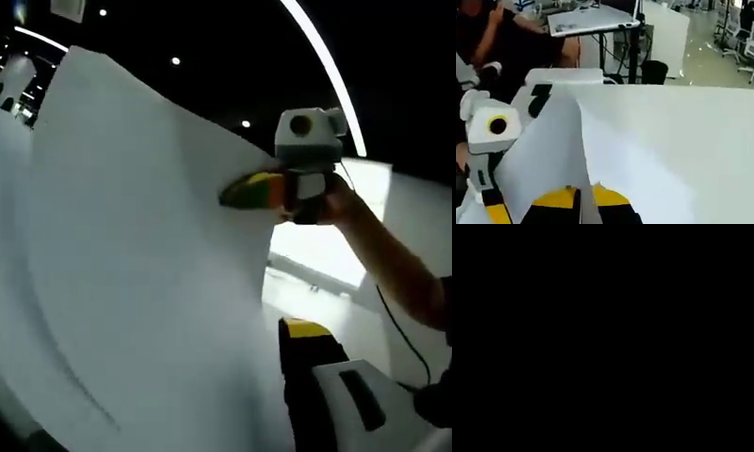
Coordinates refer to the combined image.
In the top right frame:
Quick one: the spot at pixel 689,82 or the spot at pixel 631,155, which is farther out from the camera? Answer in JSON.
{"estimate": "spot at pixel 689,82"}
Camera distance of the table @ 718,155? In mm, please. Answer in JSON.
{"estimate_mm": 307}
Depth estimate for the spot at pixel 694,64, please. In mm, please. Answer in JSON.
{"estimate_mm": 2583}
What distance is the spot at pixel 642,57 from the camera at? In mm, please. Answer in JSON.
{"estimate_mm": 1804}
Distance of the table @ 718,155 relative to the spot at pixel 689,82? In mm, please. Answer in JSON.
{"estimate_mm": 2087}
